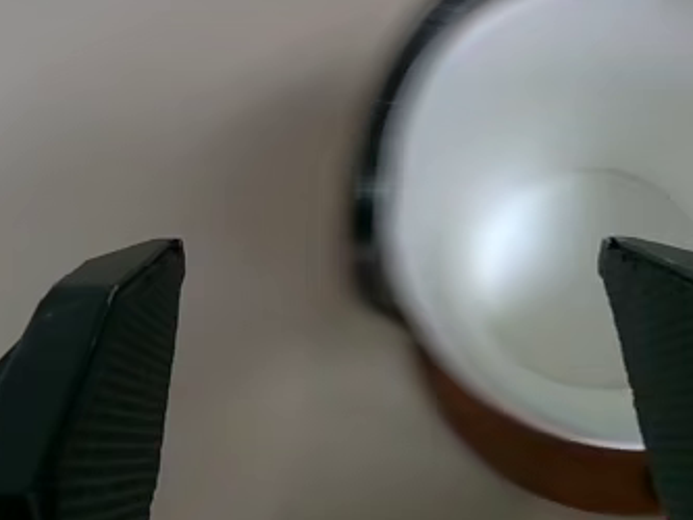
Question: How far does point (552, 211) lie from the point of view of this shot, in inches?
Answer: The camera is separated from point (552, 211) by 8.4 in.

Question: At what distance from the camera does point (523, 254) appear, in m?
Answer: Seen from the camera, point (523, 254) lies at a depth of 0.214 m.

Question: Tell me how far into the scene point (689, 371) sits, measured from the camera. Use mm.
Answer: From the lens, point (689, 371) is about 84 mm away.

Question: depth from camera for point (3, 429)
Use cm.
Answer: The camera is separated from point (3, 429) by 6.3 cm.

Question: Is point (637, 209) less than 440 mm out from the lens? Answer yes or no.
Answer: Yes

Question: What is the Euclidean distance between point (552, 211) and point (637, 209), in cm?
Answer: In the real scene, point (552, 211) and point (637, 209) are separated by 2.1 cm, point to point.

